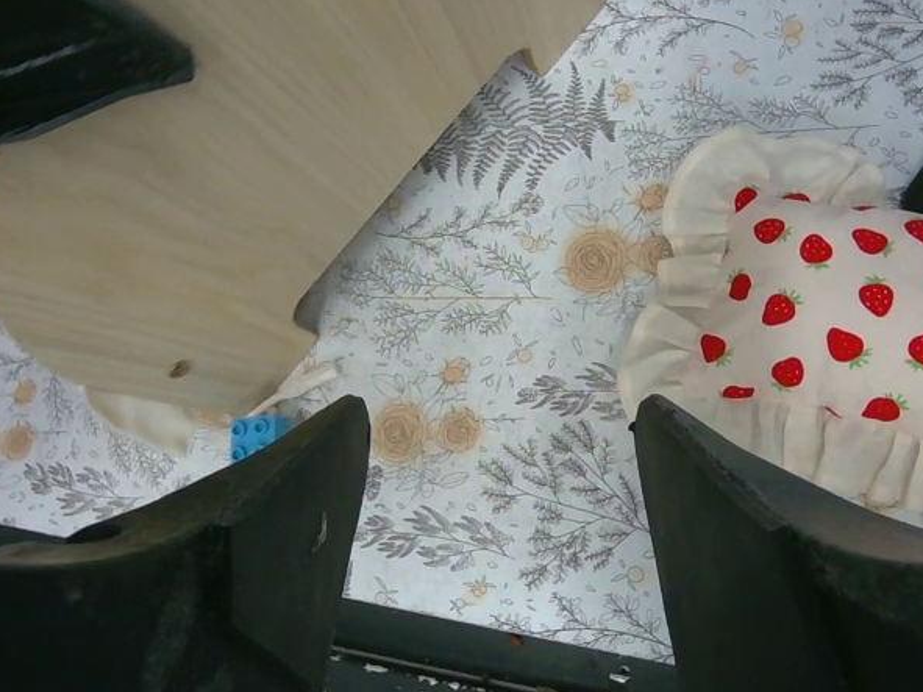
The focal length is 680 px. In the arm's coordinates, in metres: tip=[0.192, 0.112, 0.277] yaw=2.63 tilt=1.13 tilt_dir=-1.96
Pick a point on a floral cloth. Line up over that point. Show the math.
Floral cloth: pixel (798, 39)
Going straight down, the gripper lands at: (616, 462)
Error right in the picture ≈ 0.131 m
Error up in the picture ≈ 0.272 m
Picture right, in the arm's axes = (cos(yaw), sin(yaw)) = (cos(2.63), sin(2.63)) = (-0.872, 0.490)
Picture up, in the arm's axes = (-sin(yaw), cos(yaw)) = (-0.490, -0.872)
Move = error right * picture right + error up * picture up = 0.131 * (-0.872, 0.490) + 0.272 * (-0.490, -0.872) = (-0.248, -0.173) m
Target = tip + move = (0.192, 0.112) + (-0.248, -0.173) = (-0.056, -0.061) m
Length of the move = sqrt((-0.248)^2 + (-0.173)^2) = 0.302 m
Lined up before moving (within 0.02 m)? 0.302 >= 0.02, so no
